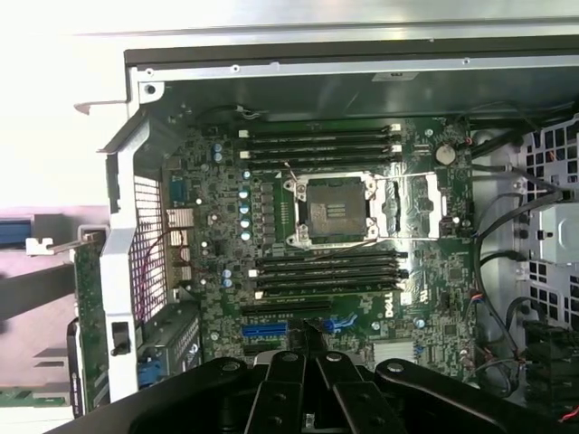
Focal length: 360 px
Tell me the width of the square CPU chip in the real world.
Around 2.3 in, I'd say.
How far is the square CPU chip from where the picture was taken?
That's 14.1 in.
